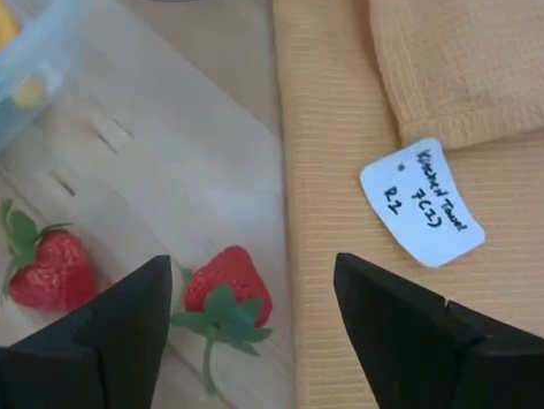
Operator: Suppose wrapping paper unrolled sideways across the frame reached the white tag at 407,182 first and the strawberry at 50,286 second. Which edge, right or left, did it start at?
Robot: right
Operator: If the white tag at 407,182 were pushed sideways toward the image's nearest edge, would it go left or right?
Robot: right
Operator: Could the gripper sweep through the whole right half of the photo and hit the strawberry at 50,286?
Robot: no
